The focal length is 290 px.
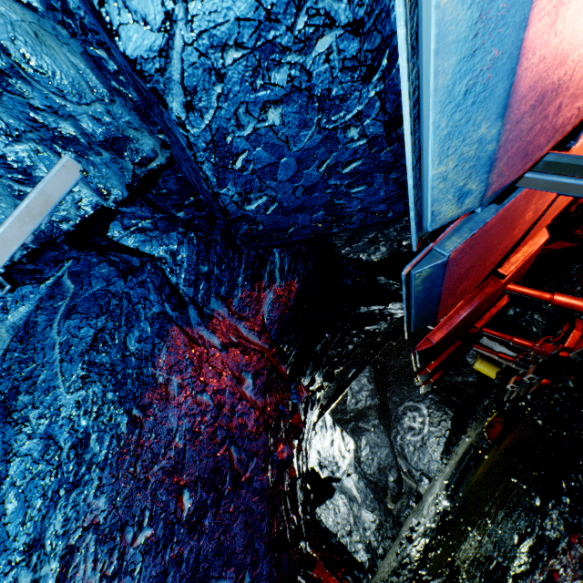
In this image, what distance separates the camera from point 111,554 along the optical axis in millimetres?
1314

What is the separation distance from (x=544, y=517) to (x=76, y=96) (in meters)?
6.52

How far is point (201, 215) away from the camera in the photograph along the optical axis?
2.11 metres

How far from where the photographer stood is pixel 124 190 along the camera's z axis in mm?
1759

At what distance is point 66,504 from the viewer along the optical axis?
125 cm

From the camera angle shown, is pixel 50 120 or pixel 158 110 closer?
pixel 158 110

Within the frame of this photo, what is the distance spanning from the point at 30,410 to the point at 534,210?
4393 mm

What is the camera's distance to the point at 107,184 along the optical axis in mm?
1701

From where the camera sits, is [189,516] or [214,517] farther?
[214,517]

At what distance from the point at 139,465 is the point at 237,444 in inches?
25.4

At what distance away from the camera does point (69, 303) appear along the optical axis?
157 cm

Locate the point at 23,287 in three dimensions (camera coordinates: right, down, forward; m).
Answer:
(-1.48, -0.02, 1.61)

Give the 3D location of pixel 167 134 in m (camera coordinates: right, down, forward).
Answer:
(-0.56, -0.70, 1.30)

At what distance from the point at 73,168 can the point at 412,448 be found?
55.5 ft

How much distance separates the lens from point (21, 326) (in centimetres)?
150

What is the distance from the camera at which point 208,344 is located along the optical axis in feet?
6.70

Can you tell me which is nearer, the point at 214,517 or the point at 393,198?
the point at 393,198

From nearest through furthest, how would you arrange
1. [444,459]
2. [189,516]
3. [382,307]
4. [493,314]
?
1. [189,516]
2. [382,307]
3. [493,314]
4. [444,459]

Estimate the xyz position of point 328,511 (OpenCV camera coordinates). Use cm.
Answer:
(146, 868, 1151)

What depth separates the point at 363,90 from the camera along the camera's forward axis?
1.03 metres

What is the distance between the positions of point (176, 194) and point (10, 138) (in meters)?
0.88

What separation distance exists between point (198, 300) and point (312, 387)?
3677 millimetres

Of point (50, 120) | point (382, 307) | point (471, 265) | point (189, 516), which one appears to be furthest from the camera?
point (382, 307)
